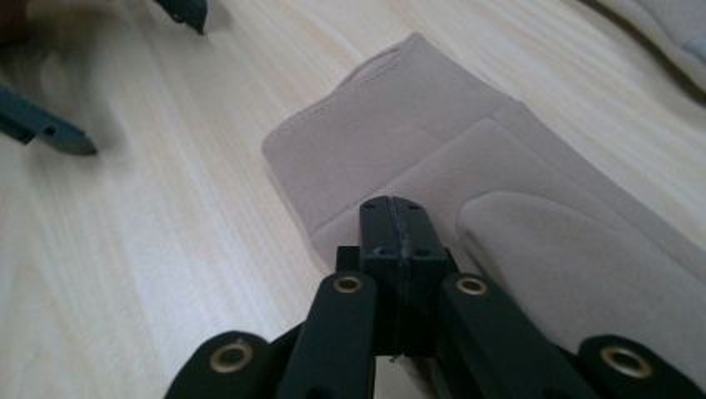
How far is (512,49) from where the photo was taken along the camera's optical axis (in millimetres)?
151

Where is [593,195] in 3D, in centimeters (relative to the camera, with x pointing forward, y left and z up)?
(9.4, -6.3, 0.1)

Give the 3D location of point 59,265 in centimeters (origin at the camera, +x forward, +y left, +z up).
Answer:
(13.7, 11.2, -2.5)

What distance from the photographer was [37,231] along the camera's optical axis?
0.480 ft

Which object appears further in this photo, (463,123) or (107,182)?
(107,182)

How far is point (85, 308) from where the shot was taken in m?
0.127

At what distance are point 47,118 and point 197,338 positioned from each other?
0.337ft

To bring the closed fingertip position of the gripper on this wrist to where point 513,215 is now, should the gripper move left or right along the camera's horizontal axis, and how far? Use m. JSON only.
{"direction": "right", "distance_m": 0.033}

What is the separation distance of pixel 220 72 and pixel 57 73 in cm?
9.8

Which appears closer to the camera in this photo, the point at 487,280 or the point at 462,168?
the point at 487,280

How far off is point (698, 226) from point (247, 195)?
0.484 feet

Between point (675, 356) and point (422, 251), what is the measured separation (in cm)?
5.8

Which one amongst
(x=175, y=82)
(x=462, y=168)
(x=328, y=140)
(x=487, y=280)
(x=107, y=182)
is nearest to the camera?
(x=487, y=280)

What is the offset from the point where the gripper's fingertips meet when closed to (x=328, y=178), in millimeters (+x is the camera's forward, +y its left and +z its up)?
(8, 17, 13)

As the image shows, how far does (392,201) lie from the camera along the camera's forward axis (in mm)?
98

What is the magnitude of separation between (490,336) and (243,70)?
0.521 ft

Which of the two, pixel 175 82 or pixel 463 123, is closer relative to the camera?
pixel 463 123

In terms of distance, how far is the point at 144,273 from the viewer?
0.426 ft

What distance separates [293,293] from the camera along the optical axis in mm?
118

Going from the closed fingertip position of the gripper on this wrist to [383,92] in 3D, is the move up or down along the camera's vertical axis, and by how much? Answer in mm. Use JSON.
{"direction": "up", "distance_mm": 48}

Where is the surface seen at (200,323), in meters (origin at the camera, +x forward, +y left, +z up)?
(0.118, 0.050, -0.041)

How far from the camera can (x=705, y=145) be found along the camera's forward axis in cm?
12.0

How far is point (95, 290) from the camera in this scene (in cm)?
13.0

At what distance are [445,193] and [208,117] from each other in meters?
0.112

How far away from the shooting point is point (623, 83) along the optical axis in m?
0.135

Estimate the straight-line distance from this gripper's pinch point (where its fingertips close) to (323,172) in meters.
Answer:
0.026

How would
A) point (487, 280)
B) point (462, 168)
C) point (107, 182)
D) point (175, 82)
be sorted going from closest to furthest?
point (487, 280)
point (462, 168)
point (107, 182)
point (175, 82)
